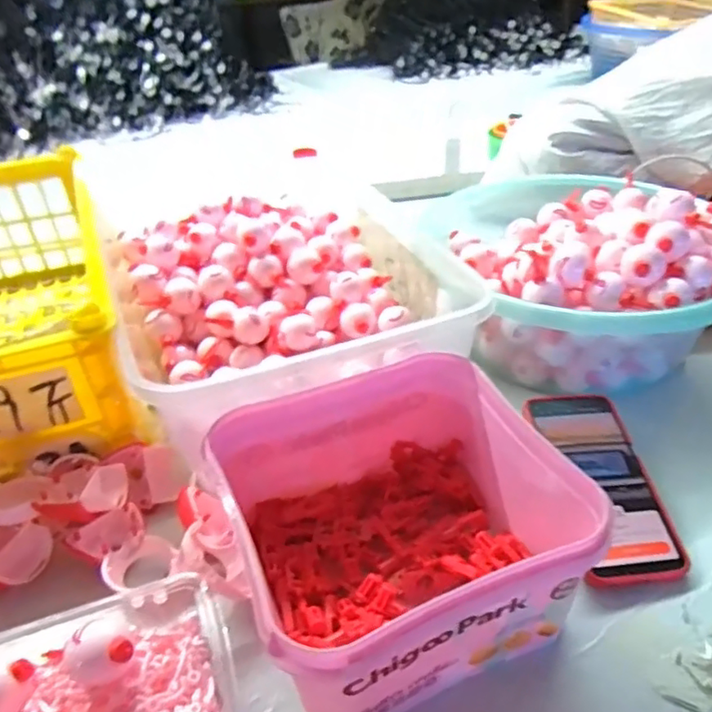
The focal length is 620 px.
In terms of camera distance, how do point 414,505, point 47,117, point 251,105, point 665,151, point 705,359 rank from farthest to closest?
point 251,105 > point 47,117 > point 665,151 > point 705,359 > point 414,505

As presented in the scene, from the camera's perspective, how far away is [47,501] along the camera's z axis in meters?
0.44

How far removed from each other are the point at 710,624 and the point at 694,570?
41mm

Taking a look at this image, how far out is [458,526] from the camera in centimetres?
42.7

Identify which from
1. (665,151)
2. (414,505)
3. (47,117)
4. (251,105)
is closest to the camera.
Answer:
(414,505)

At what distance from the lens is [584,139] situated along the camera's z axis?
2.730 ft

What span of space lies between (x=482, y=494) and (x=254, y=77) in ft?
4.42

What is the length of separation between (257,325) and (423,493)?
0.24 meters

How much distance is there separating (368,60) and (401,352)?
1615 millimetres

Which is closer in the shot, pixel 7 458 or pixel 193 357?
pixel 7 458

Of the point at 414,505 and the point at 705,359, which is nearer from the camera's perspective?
the point at 414,505

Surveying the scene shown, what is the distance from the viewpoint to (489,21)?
1.71 m

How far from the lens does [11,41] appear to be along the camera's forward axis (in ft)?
4.36

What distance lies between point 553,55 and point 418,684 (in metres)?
1.78

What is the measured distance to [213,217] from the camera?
68.8cm

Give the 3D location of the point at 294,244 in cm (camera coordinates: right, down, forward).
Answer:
(-6.2, -11.3, 66.4)

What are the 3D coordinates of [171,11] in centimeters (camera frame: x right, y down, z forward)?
(-36.8, -68.6, 135.5)

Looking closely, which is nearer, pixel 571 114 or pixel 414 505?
pixel 414 505

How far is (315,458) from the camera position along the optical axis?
0.45 m

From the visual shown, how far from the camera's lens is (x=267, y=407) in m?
0.41

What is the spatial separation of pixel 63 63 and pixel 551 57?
1.19 meters

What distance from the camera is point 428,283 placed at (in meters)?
0.56

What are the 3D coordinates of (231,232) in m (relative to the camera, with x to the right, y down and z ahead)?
(-0.126, -0.124, 0.662)
